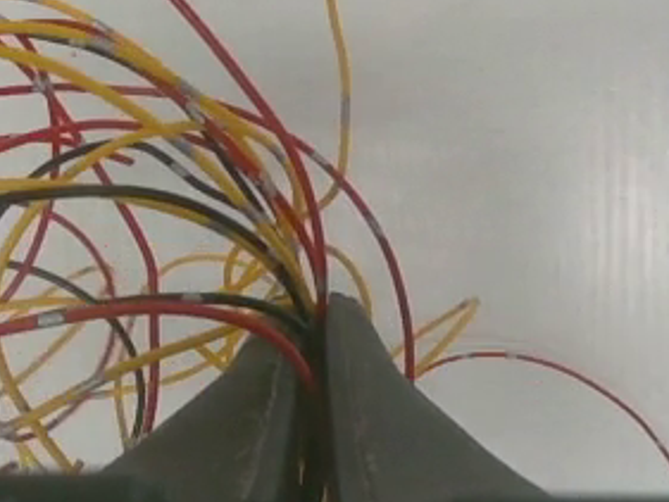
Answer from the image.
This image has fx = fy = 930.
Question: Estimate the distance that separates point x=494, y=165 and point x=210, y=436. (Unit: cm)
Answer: 22.4

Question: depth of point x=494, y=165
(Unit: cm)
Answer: 30.0

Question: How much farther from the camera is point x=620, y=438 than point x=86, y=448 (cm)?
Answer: 6.8

